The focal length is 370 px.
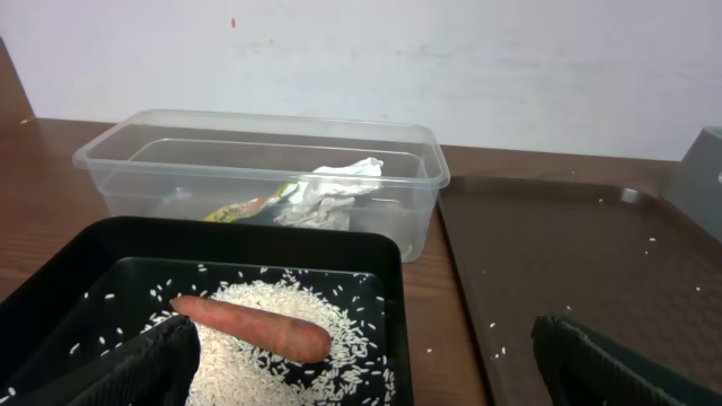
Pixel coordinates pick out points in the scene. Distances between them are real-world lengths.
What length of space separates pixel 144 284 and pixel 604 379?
34.2 centimetres

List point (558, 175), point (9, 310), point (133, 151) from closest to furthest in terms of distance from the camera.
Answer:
point (9, 310) → point (133, 151) → point (558, 175)

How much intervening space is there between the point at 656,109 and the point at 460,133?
1.023 feet

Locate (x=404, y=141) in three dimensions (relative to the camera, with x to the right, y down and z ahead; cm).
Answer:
(4.6, -7.0, 41.4)

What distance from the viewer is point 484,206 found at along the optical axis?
459mm

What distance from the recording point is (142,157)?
15.18 inches

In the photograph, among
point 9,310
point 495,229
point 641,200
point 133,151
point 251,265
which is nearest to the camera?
point 9,310

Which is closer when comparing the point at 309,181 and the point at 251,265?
the point at 309,181

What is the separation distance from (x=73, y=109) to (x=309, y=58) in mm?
409

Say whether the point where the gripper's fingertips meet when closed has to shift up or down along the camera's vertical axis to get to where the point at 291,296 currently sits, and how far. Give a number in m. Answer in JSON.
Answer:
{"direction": "down", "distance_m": 0.045}

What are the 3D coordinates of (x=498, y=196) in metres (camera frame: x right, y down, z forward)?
(0.177, -0.009, 0.484)

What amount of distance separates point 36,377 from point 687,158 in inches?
28.07

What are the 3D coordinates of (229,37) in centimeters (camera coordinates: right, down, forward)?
(-19.9, -24.6, 53.9)

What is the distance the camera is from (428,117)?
598 mm

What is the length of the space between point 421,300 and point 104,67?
0.596m

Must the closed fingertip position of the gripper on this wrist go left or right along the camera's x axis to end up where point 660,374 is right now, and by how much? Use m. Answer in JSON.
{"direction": "right", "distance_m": 0.051}

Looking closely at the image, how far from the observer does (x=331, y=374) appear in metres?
0.256

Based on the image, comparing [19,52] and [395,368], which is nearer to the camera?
[395,368]

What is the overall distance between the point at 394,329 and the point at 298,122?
24.9cm

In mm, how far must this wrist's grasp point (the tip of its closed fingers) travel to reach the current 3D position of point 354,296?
230

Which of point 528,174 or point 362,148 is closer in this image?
point 362,148

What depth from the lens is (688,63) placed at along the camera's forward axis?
1.791 feet

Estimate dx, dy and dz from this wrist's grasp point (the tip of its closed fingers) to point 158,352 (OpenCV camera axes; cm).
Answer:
(-4.3, -0.2, -1.7)

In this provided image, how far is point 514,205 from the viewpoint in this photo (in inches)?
18.37

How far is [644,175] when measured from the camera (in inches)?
22.62

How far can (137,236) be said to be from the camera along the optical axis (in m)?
0.329

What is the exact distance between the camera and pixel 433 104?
58.6 cm
